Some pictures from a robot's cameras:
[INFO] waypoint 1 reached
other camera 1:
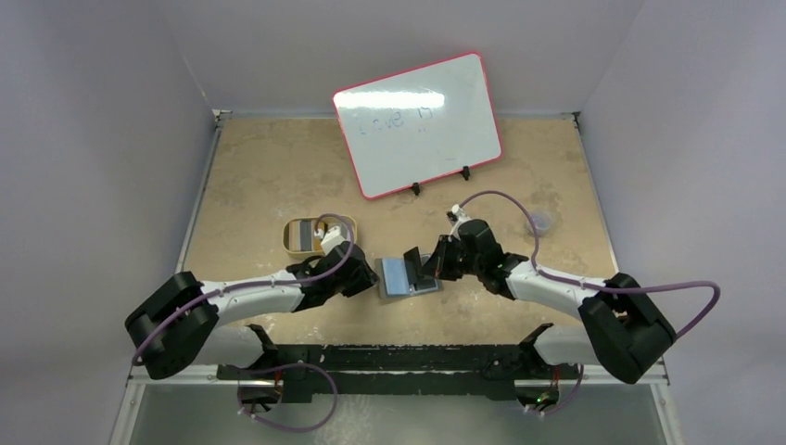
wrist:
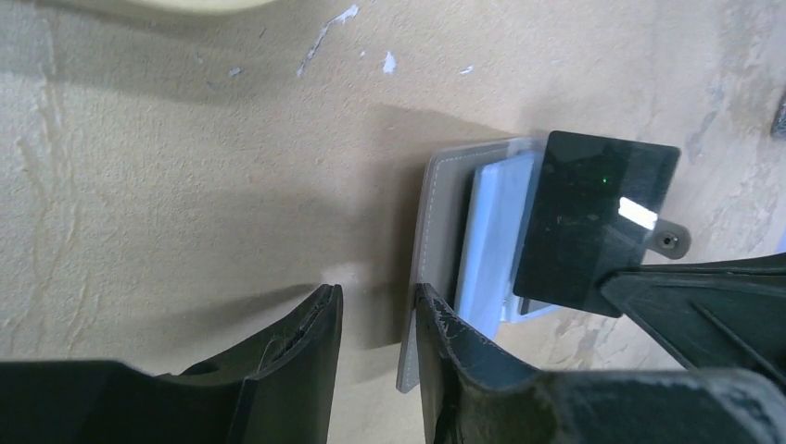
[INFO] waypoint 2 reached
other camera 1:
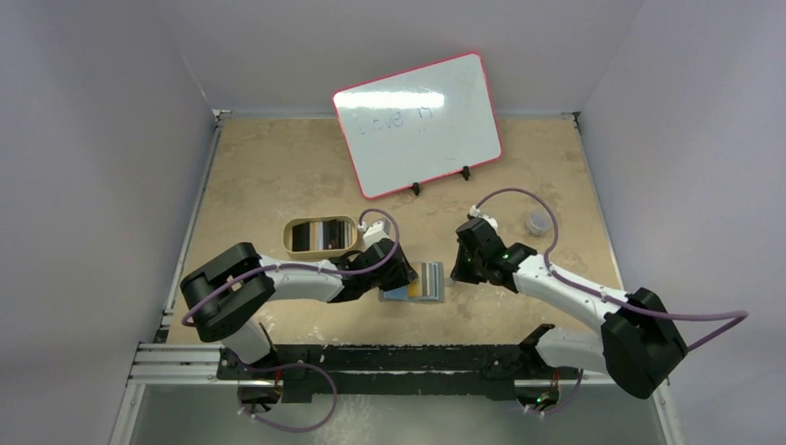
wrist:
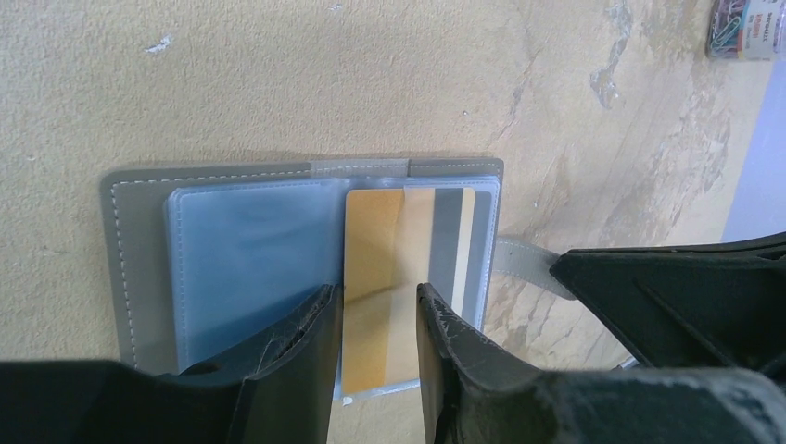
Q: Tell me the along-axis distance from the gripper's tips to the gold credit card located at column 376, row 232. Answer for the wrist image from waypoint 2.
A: About 0.016 m
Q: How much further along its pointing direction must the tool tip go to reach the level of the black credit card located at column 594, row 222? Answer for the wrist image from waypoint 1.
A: About 0.042 m
